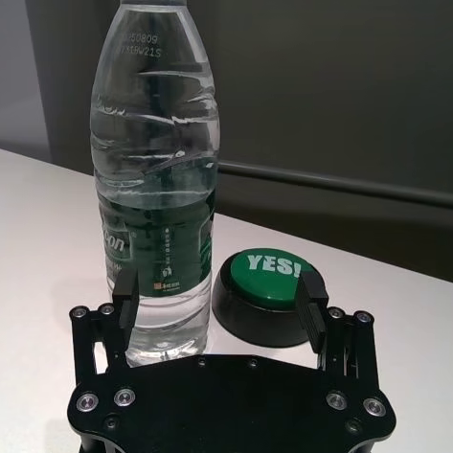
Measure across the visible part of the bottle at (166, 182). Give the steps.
Actual size ≈ 5.6 cm
Opposite edges: (95, 182), (215, 182)
Apparent size = 215 - 95 = 120 px
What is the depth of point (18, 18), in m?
0.444
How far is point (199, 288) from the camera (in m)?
0.203
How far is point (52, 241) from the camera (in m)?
0.344
